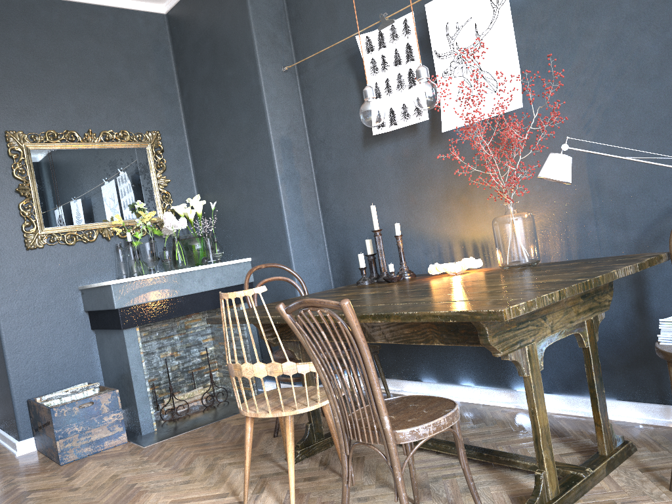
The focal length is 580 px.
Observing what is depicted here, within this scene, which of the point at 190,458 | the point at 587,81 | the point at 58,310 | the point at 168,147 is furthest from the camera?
the point at 168,147

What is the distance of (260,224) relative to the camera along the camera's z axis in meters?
3.95

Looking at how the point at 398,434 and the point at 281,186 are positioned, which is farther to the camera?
the point at 281,186

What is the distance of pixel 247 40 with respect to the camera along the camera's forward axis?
3.75m

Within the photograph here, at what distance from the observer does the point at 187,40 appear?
4.33 m

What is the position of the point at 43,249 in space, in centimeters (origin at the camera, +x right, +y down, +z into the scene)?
(-192, -8, 381)

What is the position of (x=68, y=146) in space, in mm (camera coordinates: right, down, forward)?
(-1811, -776, 3941)

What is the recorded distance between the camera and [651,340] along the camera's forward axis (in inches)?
94.9

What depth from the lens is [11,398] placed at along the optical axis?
3635mm

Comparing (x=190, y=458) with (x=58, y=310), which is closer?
(x=190, y=458)

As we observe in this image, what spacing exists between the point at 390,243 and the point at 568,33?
1468 millimetres

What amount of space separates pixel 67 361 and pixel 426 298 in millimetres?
2857

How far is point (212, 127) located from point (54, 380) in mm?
2030

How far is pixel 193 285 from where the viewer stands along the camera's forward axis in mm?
3817

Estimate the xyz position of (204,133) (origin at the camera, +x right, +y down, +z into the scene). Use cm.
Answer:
(-98, -95, 434)

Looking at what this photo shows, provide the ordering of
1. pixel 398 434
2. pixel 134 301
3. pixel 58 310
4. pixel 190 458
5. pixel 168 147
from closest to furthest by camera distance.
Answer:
pixel 398 434
pixel 190 458
pixel 134 301
pixel 58 310
pixel 168 147

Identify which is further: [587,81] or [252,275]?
[252,275]

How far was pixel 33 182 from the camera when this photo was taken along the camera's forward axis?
3.78 m

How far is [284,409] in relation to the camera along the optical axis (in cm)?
217

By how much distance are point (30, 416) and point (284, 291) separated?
1760 millimetres

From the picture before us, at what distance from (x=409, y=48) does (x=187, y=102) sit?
6.89 ft

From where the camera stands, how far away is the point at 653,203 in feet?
7.64

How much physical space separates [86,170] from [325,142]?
1675 mm
